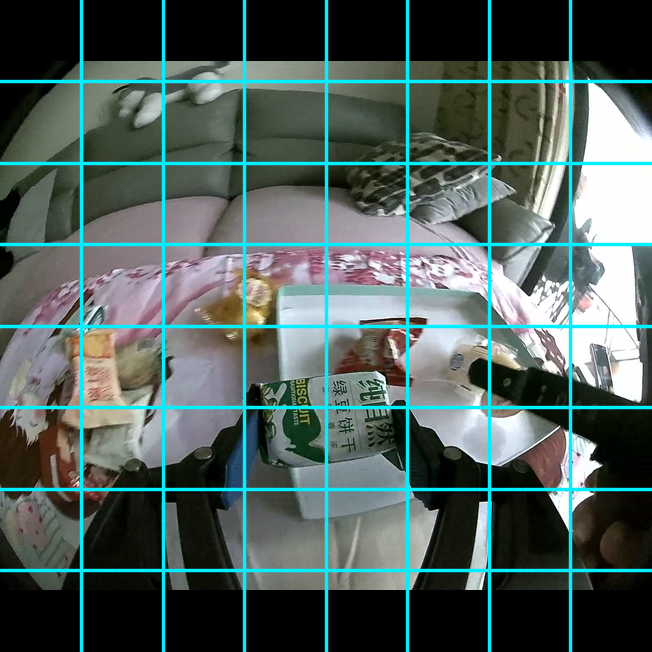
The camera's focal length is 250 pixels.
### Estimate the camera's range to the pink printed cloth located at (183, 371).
~8.3 inches.

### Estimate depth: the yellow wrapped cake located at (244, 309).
~8.9 inches.

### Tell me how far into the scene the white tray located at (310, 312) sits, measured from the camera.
~11.3 inches.

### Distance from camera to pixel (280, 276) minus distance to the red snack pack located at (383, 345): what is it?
~5.4 inches.

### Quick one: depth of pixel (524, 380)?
~3.8 inches.

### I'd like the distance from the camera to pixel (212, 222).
~23.2 inches.

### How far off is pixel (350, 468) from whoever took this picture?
~6.6 inches.

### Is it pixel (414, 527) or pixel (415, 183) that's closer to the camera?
Pixel (414, 527).

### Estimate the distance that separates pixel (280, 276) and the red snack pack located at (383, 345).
~7.8 inches.

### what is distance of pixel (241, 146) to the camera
~27.8 inches.

